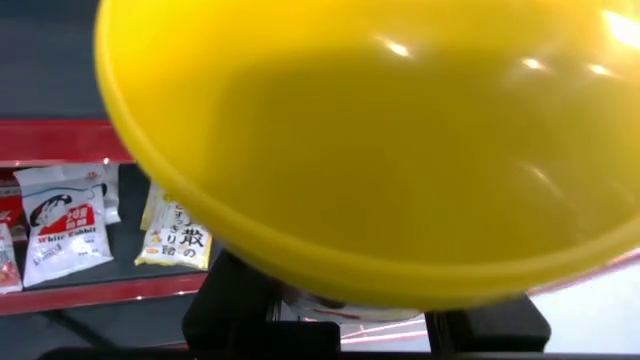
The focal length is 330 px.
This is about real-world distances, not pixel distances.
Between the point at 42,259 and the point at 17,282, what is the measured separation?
5.1 cm

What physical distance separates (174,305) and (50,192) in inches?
19.18

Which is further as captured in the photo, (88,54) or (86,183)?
(86,183)

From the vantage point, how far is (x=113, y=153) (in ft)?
0.956

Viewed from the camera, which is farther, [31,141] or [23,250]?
[23,250]

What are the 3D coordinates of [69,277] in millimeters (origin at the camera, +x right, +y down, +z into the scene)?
(-446, 175, 585)

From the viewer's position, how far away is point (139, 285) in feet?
2.009

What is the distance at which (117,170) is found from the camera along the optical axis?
2.316 feet

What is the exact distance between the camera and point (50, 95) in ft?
0.930

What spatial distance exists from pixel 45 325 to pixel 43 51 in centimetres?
89.9

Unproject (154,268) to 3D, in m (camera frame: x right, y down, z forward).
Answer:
(-0.309, 0.168, 0.618)

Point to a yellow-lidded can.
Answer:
(379, 149)

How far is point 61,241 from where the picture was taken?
59.0cm

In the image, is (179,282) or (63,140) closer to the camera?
(63,140)

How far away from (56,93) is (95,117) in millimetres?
46

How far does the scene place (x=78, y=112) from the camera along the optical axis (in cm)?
27.6

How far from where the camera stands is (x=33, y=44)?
0.321 meters

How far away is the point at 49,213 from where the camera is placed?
60.0 cm
